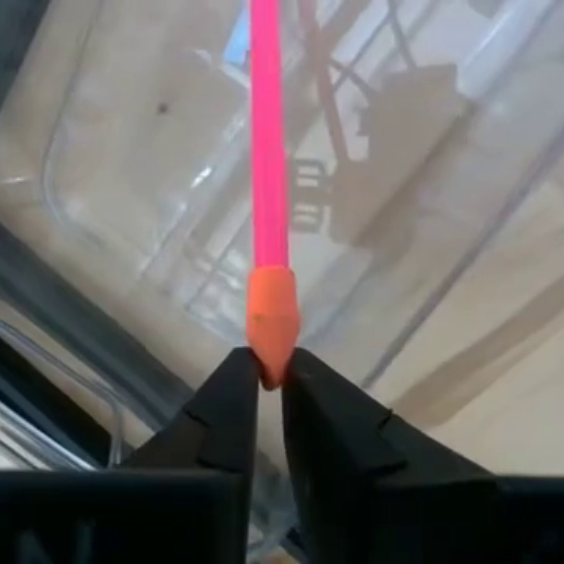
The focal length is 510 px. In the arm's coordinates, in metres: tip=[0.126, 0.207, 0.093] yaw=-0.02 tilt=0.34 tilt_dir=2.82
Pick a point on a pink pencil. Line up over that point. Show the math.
Pink pencil: pixel (271, 306)
Spot straight below the gripper: (335, 271)
Offset right in the image ~ 0.002 m
Offset up in the image ~ 0.018 m (as if seen from straight overhead; perspective puts the point's pixel below the landing spot)
Image right, in the arm's axes = (cos(yaw), sin(yaw)) = (cos(-0.02), sin(-0.02)) = (1.000, -0.020)
Image up, in the arm's axes = (-sin(yaw), cos(yaw)) = (0.020, 1.000)
Move = offset right * image right + offset up * image up = 0.002 * (1.000, -0.020) + 0.018 * (0.020, 1.000) = (0.002, 0.018) m
Target = tip + move = (0.126, 0.207) + (0.002, 0.018) = (0.128, 0.225) m
Distance to move = sqrt(0.002**2 + 0.018**2) = 0.018 m
Already lined up (within 0.02 m)? 0.018 < 0.02, so yes
